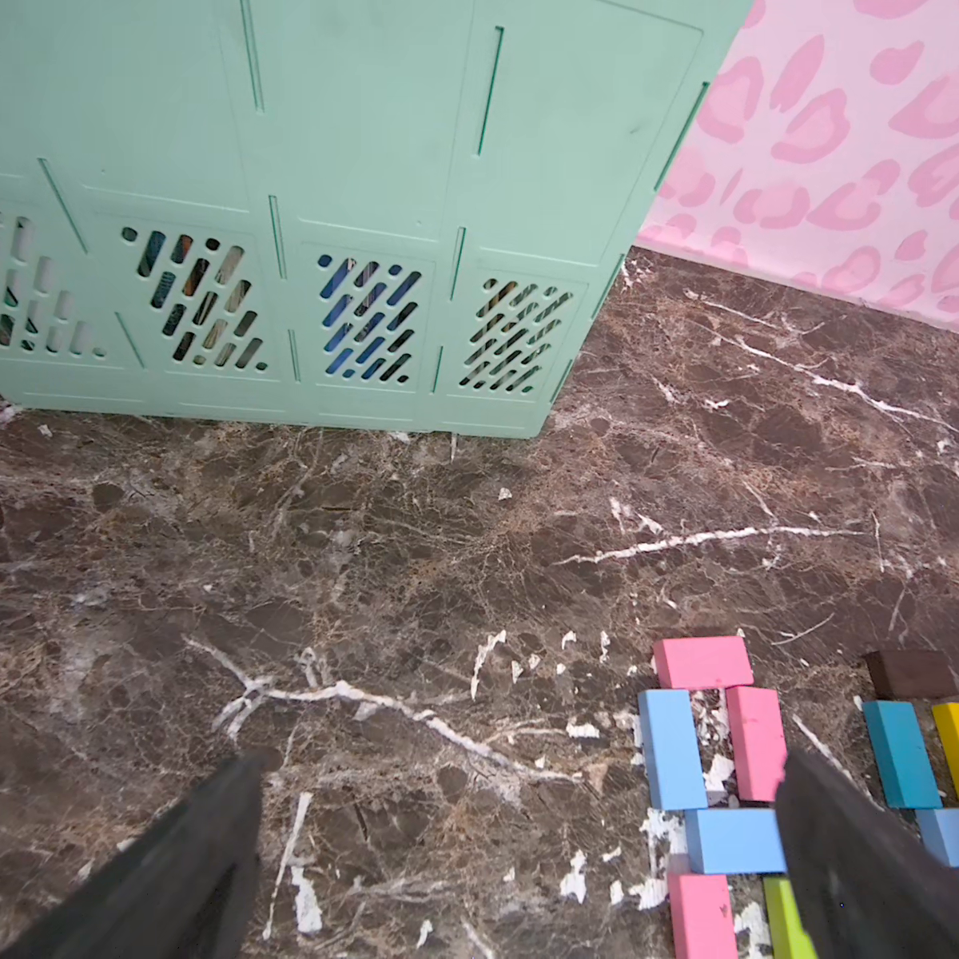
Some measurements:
### To get my fingers lined up with the red block at pixel column 697, row 661, which way and how far do I move sideways?
Right 11.1 cm

### Find the gripper-frame vertical offset from the pointing axis to the mint file crate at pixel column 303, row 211.
Up 8.0 cm

### Sideways distance, fingertips to the mint file crate?
Left 9.5 cm

### Tell me the along-axis distance from the gripper's tips to the mint file crate.
19.3 cm

### left or right of the gripper, the dark brown block at pixel column 910, row 674?
Right

### Still short of the dark brown block at pixel column 910, row 674 after the jaws advance 10 cm straight ahead? (yes/no)
Yes

